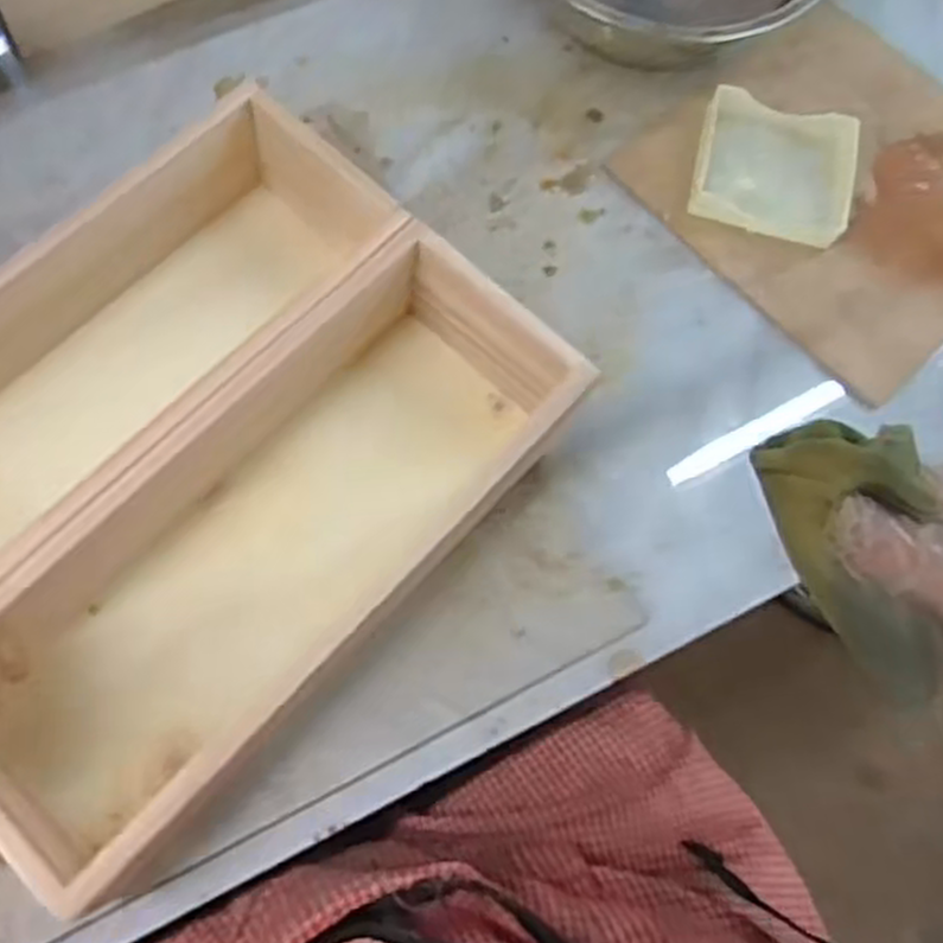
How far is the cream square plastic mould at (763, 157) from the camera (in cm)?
48.0
